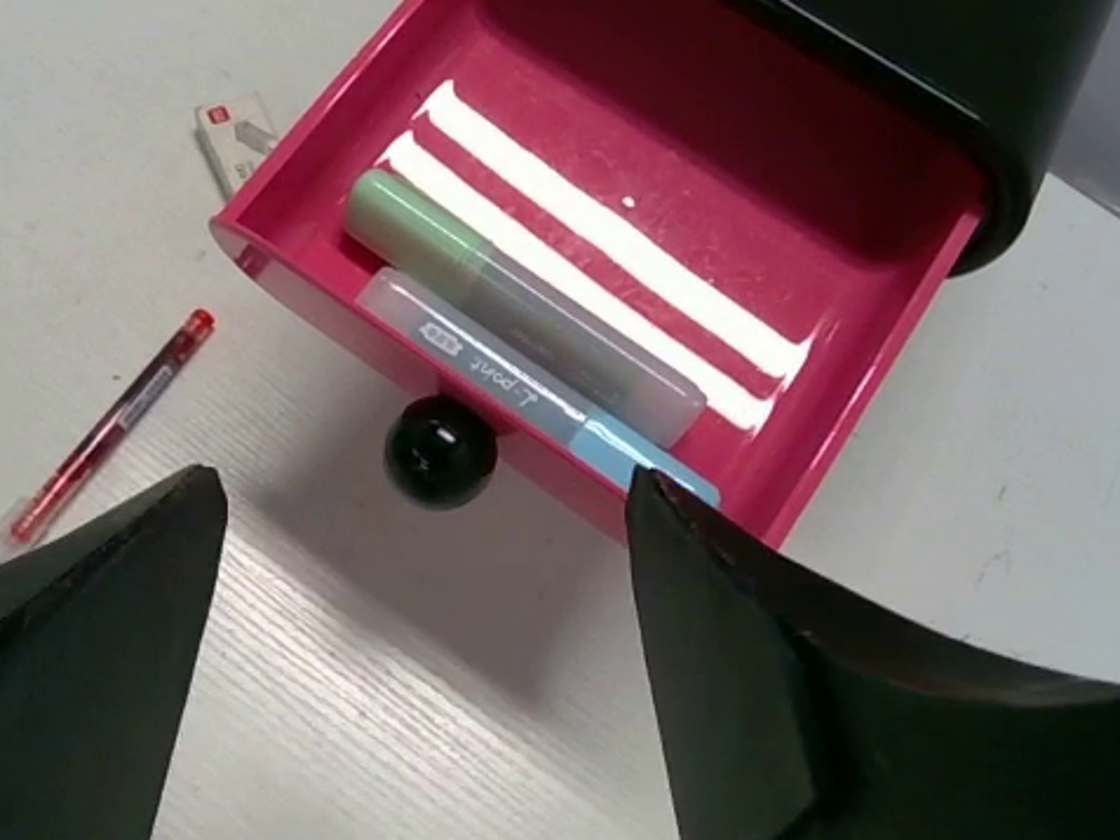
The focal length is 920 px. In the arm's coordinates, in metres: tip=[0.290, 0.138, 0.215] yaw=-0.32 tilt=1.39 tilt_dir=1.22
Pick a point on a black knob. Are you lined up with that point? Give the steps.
Black knob: pixel (440, 446)
Where the gripper would land if it went straight down: (342, 702)
Error right in the image ≈ 0.014 m
Error up in the image ≈ 0.044 m
Image right, in the arm's axes = (cos(yaw), sin(yaw)) = (cos(-0.32), sin(-0.32)) = (0.949, -0.315)
Image up, in the arm's axes = (-sin(yaw), cos(yaw)) = (0.315, 0.949)
Move = error right × image right + error up × image up = 0.014 × (0.949, -0.315) + 0.044 × (0.315, 0.949) = (0.027, 0.037) m
New position = tip + move = (0.290, 0.138) + (0.027, 0.037) = (0.317, 0.175) m
Distance to move = √(0.027² + 0.037²) = 0.046 m
Lined up (within 0.02 m)? 0.046 ≥ 0.02, so no
